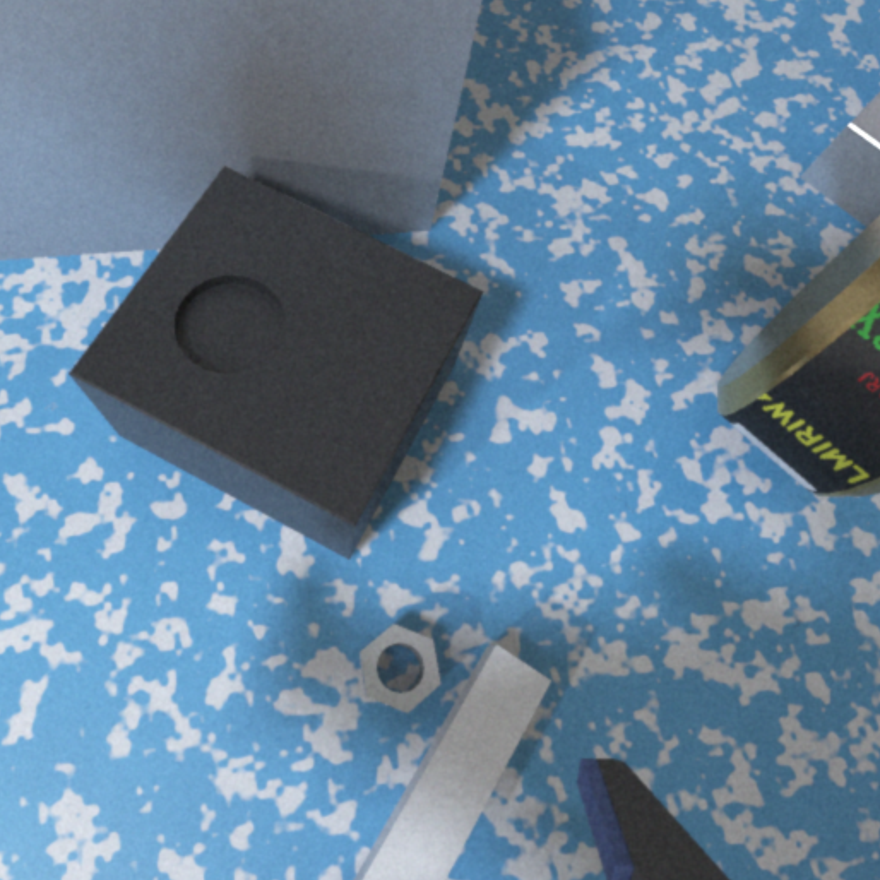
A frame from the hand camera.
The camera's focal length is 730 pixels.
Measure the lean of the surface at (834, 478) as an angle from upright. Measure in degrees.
7

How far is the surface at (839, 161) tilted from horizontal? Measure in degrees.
90

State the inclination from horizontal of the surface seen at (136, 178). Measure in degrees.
90

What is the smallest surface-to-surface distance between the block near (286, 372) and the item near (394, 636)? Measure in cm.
2

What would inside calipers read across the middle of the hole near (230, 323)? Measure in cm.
2

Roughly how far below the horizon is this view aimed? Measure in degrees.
69

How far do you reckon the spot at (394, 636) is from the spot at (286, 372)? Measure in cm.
6

